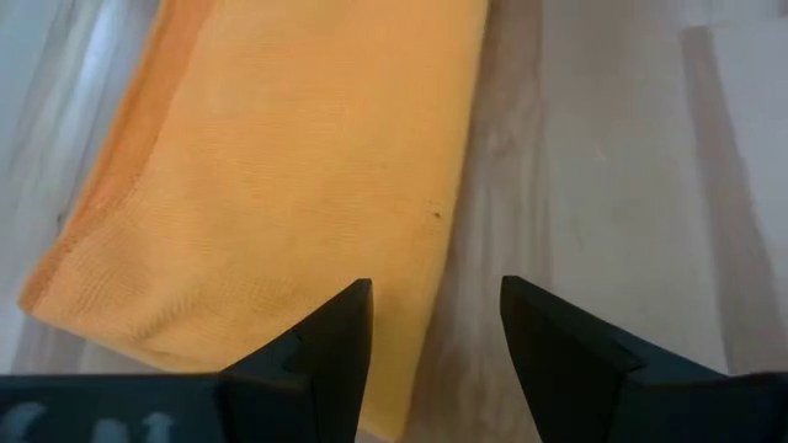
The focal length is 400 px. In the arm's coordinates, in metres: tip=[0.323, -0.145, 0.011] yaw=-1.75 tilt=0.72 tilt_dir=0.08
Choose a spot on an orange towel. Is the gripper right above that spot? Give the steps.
Orange towel: pixel (269, 192)
Where the gripper would land: (443, 306)
Offset right in the image: about -0.064 m
Offset up in the image: about 0.044 m
Image right, in the arm's axes = (cos(yaw), sin(yaw)) = (cos(-1.75), sin(-1.75)) = (-0.178, -0.984)
Image up, in the arm's axes = (-sin(yaw), cos(yaw)) = (0.984, -0.178)
Move = offset right * image right + offset up * image up = -0.064 * (-0.178, -0.984) + 0.044 * (0.984, -0.178) = (0.055, 0.055) m
Target = tip + move = (0.323, -0.145) + (0.055, 0.055) = (0.378, -0.090) m
Distance to move = sqrt(0.055^2 + 0.055^2) = 0.078 m
Lined up (within 0.02 m)? 0.078 >= 0.02, so no
